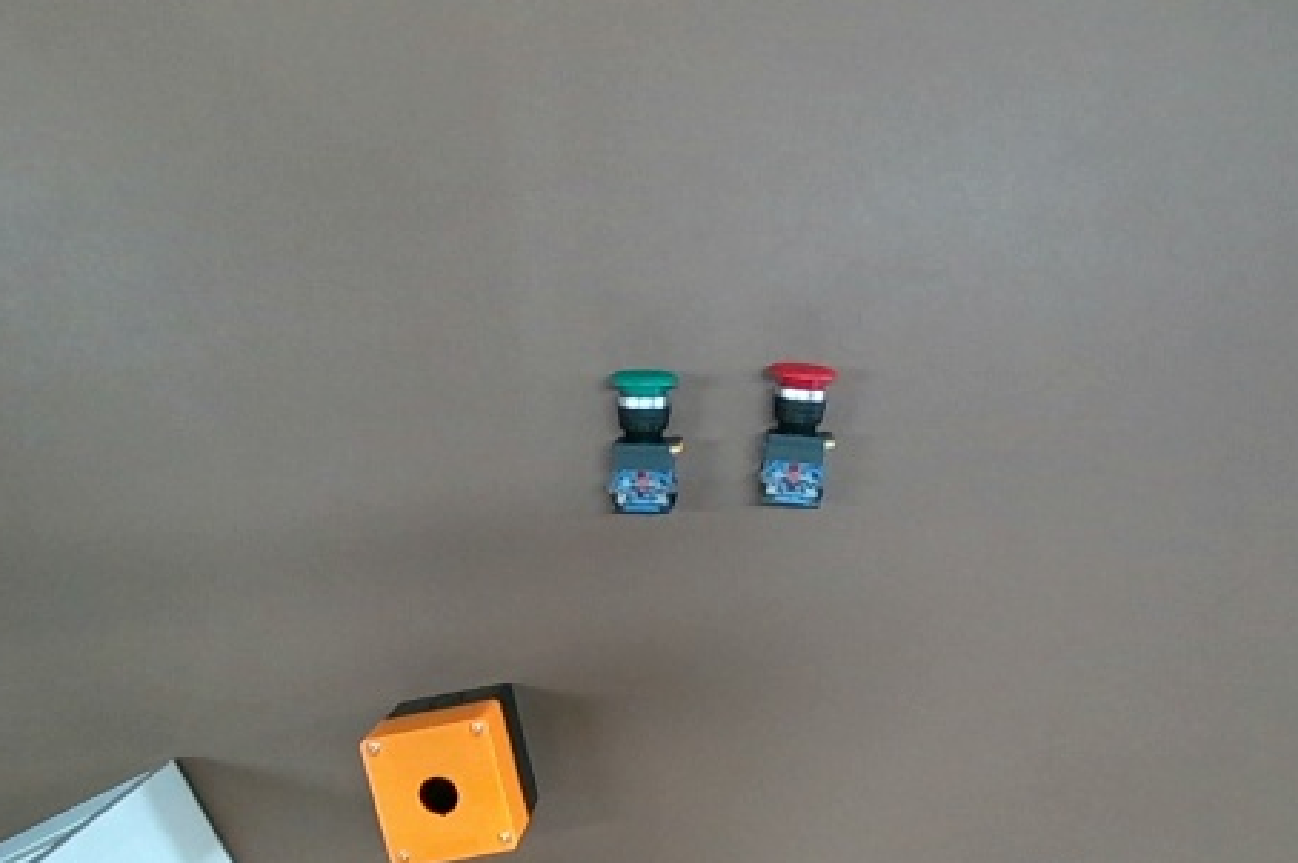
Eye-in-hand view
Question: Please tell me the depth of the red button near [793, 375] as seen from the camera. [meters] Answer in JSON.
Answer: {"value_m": 0.615}

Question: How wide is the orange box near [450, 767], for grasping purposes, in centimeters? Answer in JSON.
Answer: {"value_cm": 8.4}

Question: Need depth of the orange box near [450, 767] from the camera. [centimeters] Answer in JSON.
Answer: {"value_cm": 60.6}

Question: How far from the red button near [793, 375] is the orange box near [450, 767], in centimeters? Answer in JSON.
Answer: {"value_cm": 28.7}

